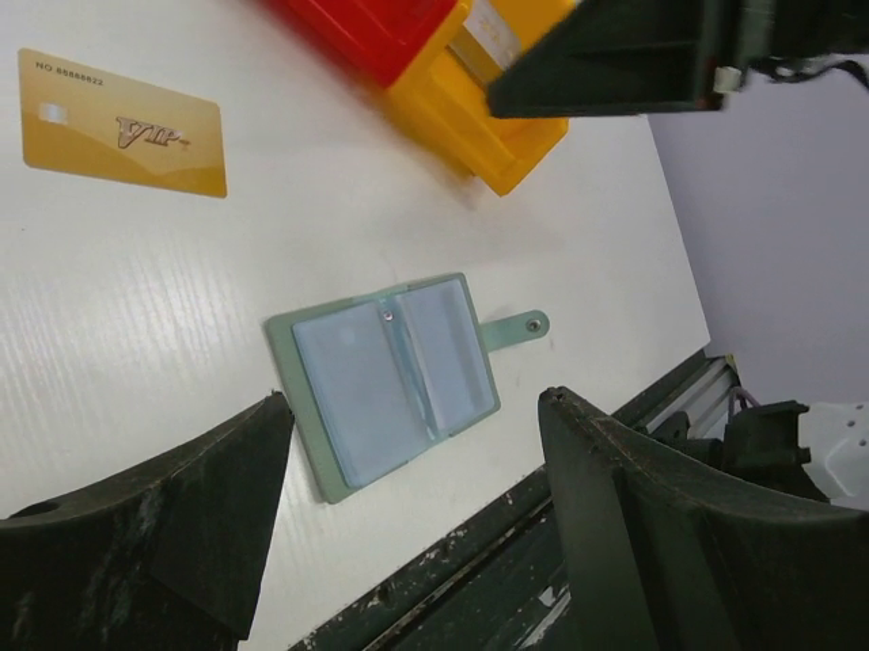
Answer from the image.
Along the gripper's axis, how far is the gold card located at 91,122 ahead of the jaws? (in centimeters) 14.3 cm
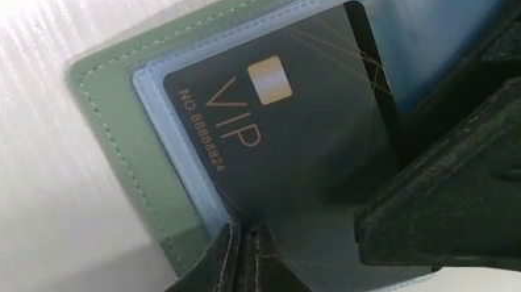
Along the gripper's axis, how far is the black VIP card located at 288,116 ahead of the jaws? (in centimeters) 2.1 cm
